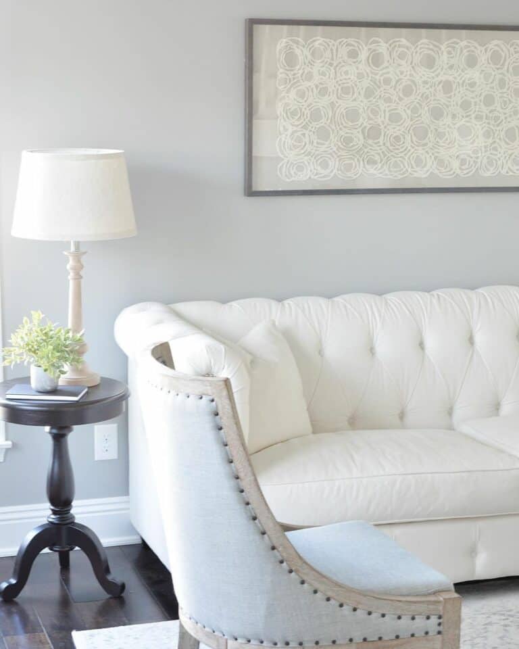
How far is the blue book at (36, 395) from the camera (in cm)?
288.3
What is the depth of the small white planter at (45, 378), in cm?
288.3
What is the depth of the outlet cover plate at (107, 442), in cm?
345.5
